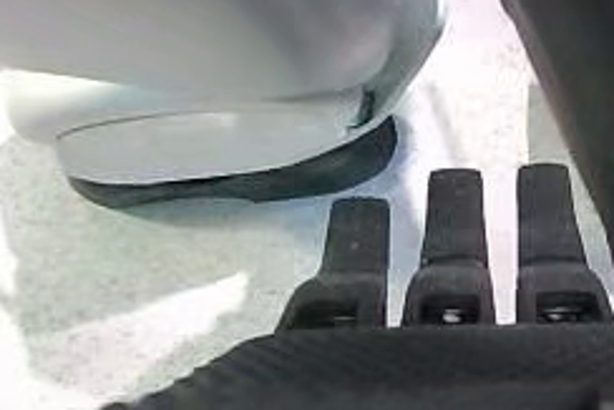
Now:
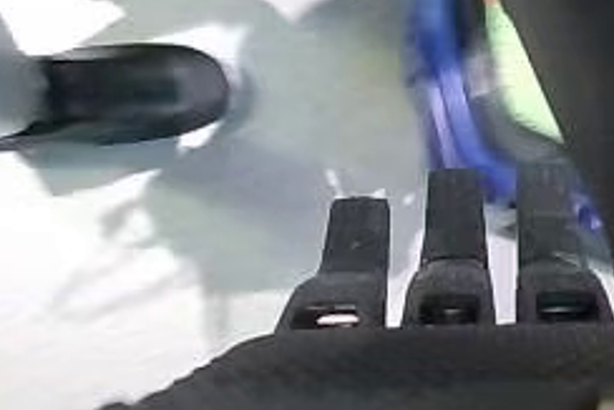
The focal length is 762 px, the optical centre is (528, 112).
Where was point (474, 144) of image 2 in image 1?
out of view
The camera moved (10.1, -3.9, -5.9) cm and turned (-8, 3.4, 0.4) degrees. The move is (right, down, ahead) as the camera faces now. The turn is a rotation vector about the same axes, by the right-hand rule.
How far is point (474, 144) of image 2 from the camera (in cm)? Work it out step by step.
Match in image 1: out of view, so can't triangulate
Depth by eye ≈ 29.2 cm
